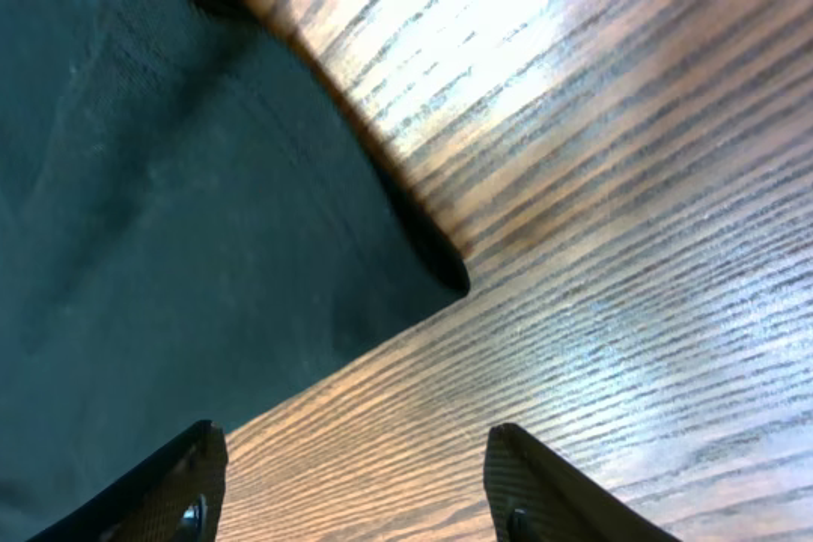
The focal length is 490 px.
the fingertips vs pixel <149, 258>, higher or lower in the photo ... lower
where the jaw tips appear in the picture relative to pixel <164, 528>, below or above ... above
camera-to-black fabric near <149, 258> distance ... 7 inches
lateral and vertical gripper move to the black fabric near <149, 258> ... 3 inches to the left; 0 inches up
